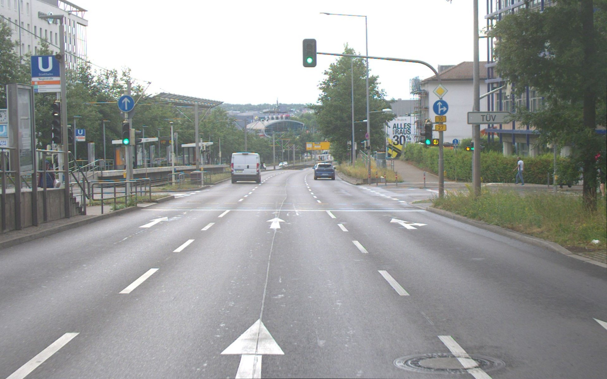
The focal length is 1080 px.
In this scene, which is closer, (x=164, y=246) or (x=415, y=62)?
(x=164, y=246)

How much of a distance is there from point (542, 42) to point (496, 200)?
7411 mm

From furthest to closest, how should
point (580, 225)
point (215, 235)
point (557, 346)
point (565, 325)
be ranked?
point (215, 235), point (580, 225), point (565, 325), point (557, 346)

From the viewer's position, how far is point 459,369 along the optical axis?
8089 mm

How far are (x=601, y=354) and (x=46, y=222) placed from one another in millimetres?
16814

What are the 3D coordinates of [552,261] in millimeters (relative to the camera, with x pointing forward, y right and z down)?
(16708, 3865, 1169)

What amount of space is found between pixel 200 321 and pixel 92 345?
1.77 metres

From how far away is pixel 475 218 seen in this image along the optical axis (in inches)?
1092

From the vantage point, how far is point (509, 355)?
8627 millimetres

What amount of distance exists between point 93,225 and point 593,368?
59.8 ft

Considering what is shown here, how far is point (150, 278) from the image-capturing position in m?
14.0

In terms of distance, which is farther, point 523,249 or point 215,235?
point 215,235

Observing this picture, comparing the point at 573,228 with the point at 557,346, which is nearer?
the point at 557,346

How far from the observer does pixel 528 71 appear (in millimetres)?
21306

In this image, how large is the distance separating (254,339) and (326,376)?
1633mm

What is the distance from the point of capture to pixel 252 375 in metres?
7.75

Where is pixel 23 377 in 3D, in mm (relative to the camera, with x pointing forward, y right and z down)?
(7591, -1945, 1335)

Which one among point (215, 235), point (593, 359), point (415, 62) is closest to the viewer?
point (593, 359)

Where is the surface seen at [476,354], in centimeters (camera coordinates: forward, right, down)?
(869, 141, 135)

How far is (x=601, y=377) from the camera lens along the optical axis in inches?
305

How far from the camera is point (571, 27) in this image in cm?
2192

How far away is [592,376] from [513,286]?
5.70 metres

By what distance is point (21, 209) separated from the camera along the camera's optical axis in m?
21.9
